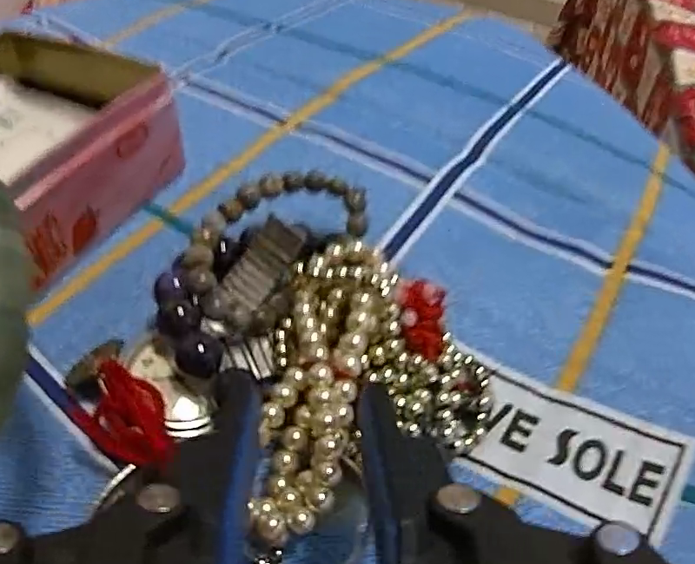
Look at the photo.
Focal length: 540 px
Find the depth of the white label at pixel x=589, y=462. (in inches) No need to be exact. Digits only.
5
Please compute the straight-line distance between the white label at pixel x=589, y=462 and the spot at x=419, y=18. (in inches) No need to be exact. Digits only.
12
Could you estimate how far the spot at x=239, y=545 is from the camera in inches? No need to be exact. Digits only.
3
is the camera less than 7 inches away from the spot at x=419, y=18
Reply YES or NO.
NO
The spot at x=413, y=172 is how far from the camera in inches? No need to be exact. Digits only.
9
